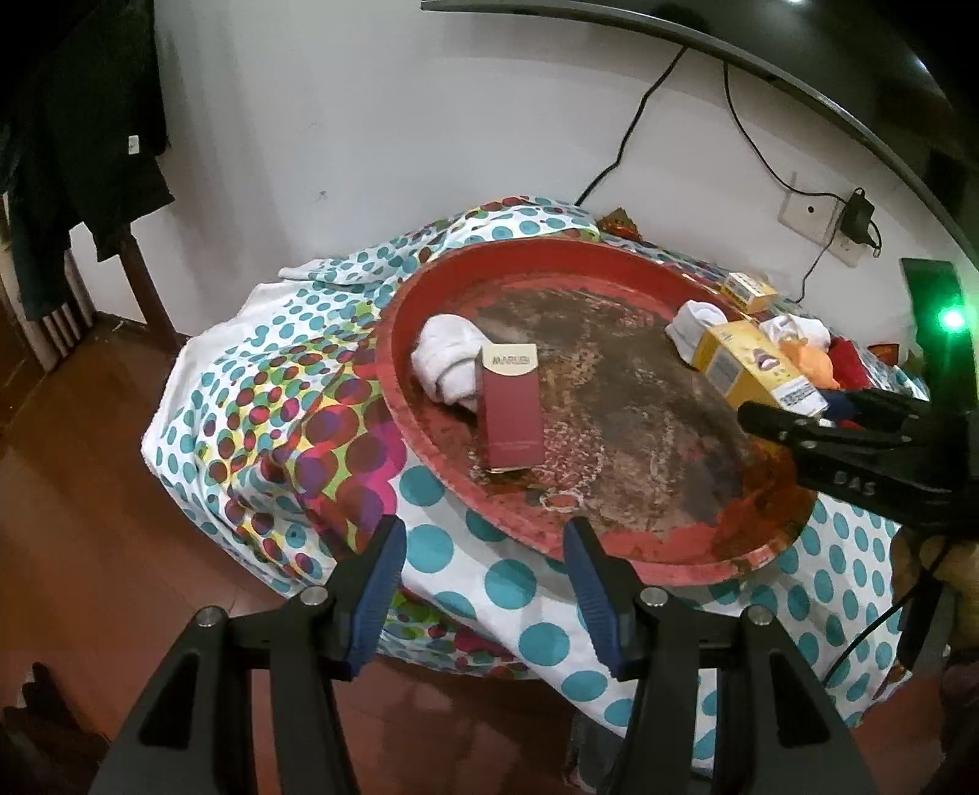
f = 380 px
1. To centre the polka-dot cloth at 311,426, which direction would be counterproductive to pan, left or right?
right
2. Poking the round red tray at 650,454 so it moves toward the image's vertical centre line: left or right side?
right
